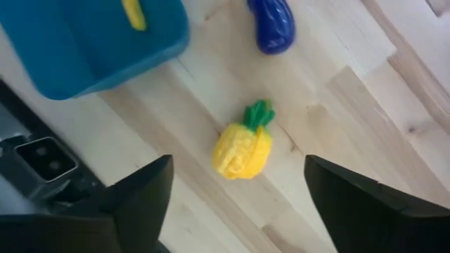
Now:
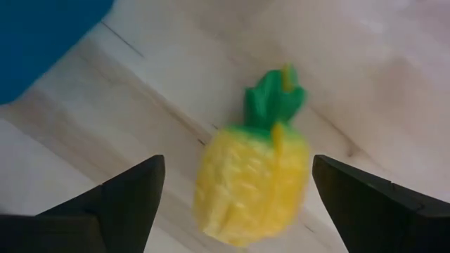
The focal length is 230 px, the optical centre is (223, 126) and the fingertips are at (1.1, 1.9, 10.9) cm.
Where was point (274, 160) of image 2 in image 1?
[256, 141]
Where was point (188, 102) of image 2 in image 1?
[214, 107]
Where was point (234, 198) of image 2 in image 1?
[237, 154]
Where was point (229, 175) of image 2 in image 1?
[236, 143]
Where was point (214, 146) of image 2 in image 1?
[229, 130]
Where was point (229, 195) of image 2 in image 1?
[235, 152]
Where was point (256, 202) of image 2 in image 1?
[246, 157]
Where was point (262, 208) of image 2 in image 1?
[247, 161]
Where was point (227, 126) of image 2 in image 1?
[235, 122]
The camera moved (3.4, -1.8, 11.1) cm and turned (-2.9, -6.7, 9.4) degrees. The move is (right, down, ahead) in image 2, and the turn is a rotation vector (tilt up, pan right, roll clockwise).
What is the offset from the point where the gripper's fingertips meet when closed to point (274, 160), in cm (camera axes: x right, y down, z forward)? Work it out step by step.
In image 1: (256, 141)
Lens distortion: small
Corrected for the turn = (256, 141) rotated by (2.9, 6.7, -9.4) degrees = (285, 122)
Disparity in y = 122 - 160 = -38 px
Pixels from centre = 122 - 126 = -4 px
Depth = (focal length * move down - pixels from centre * move ahead) / disparity = (230 * (-1.8) - (-4) * 11.1) / (-38) = (-414 - (-44.4)) / (-38) = -369.6 / (-38) = 9.7 cm
Right of the camera = (x - centre x) * depth / focal length = (274 - 223) * 9.7 / 230 = 2.2 cm
Down from the camera = (y - centre y) * depth / focal length = (160 - 126) * 9.7 / 230 = 1.4 cm
Offset = (right, down, depth) - fingertips = (2.2, 1.4, 9.7) - (1.1, 1.9, 10.9) = (1.1, -0.5, -1.2) cm
Is that point where the fingertips would close? yes
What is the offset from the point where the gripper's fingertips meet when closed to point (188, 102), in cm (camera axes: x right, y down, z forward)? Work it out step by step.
In image 1: (214, 107)
Lens distortion: small
Corrected for the turn = (214, 107) rotated by (2.9, 6.7, -9.4) degrees = (237, 95)
Disparity in x = 237 - 188 = 49 px
Pixels from centre = 237 - 223 = 14 px
Depth = (focal length * move right - pixels from centre * move ahead) / disparity = (230 * 3.4 - 14 * 11.1) / 49 = (782 - 155.4) / 49 = 626.6 / 49 = 12.8 cm
Right of the camera = (x - centre x) * depth / focal length = (188 - 223) * 12.8 / 230 = -1.9 cm
Down from the camera = (y - centre y) * depth / focal length = (102 - 126) * 12.8 / 230 = -1.3 cm
Offset = (right, down, depth) - fingertips = (-1.9, -1.3, 12.8) - (1.1, 1.9, 10.9) = (-3.0, -3.2, 1.9) cm
Is that point where the fingertips would close? no
